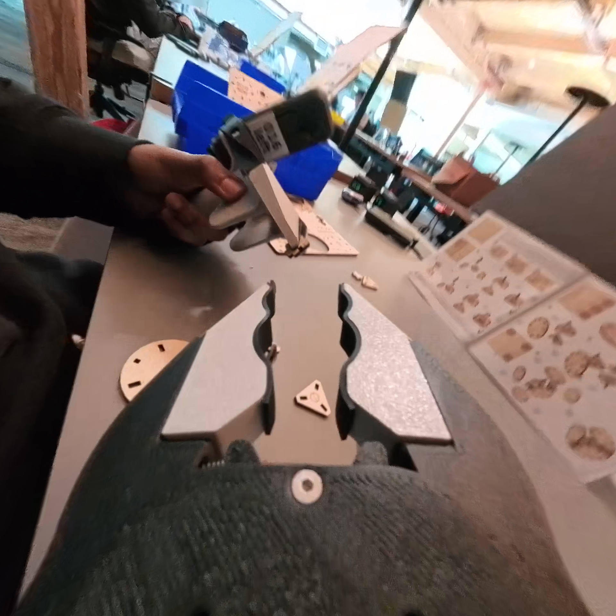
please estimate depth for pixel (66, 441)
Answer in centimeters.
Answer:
The depth is 12.3 centimeters.
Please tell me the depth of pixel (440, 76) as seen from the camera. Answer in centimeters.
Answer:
Approximately 499.4 centimeters.
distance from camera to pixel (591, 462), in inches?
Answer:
It's 11.0 inches away.
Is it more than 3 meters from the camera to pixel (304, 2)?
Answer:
Yes.
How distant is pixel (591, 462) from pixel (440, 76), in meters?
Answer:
About 6.987 meters.
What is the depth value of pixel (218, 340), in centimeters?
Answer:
Around 9.2 centimeters.
